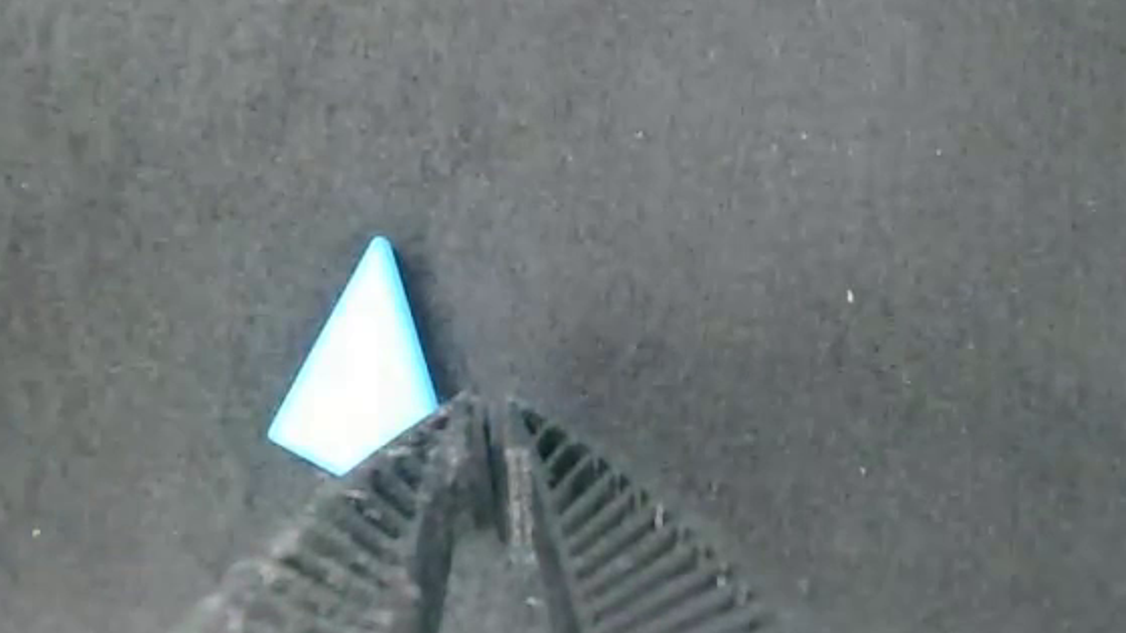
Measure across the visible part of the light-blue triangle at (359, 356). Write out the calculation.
Actual size ≈ 2.1 cm
Edge pixels: (318, 334), (435, 398)
Apparent size = √((435 - 318)² + (398 - 334)²) = 133 px
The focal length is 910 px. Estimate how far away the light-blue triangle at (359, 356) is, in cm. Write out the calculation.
Depth = focal length · actual size / apparent size = 910 · 2.1 / 133 = 14.4 cm
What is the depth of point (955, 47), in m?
0.156
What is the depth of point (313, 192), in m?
0.148
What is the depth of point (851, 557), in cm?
15.3
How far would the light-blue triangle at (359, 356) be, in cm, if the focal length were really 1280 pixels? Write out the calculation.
Depth = focal length · actual size / apparent size = 1280 · 2.1 / 133 = 20.2 cm
